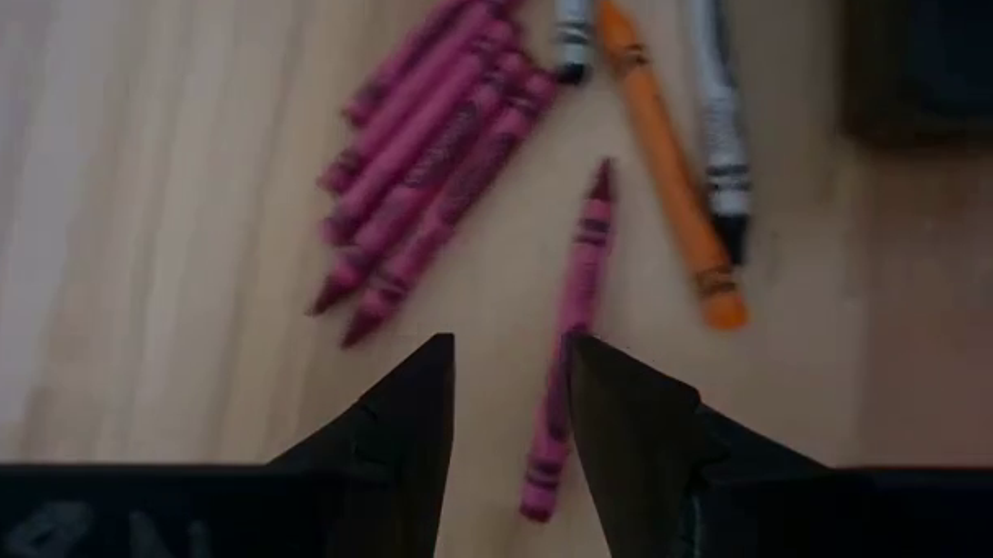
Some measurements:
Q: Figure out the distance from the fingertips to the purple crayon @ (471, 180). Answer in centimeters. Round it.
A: 5
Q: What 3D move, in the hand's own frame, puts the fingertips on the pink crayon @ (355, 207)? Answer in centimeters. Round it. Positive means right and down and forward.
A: -4, -2, 5
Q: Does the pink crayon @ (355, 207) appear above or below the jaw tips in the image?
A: above
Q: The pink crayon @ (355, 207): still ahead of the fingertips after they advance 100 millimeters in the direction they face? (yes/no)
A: no
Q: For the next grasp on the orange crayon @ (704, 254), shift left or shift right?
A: right
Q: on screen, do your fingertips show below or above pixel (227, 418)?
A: above
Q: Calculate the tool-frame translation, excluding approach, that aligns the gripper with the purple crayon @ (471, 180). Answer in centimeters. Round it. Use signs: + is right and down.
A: -1, -3
